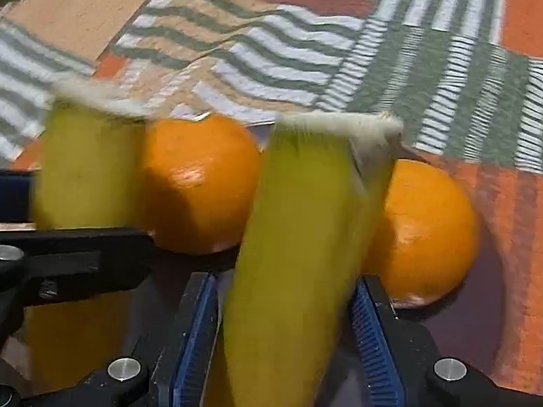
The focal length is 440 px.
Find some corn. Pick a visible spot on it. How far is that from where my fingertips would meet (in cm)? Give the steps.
Where the fingertips would meet: pixel (282, 302), depth ≈ 12.9 cm
Corn: pixel (328, 165), depth ≈ 9.4 cm
Forward = object depth − fingertip depth = 9.4 − 12.9 = -3.5 cm
Right of the fingertips ≈ 1.0 cm
Down from the fingertips ≈ -4.0 cm
Distance = √(forward² + right² + down²) = √((-3.5)² + 1.0² + (-4.0)²) = 5.4 cm
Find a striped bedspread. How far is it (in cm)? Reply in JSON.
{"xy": [527, 70], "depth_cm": 27.6}
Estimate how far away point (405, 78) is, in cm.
29.2
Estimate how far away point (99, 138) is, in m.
0.114
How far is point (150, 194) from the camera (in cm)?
17.8
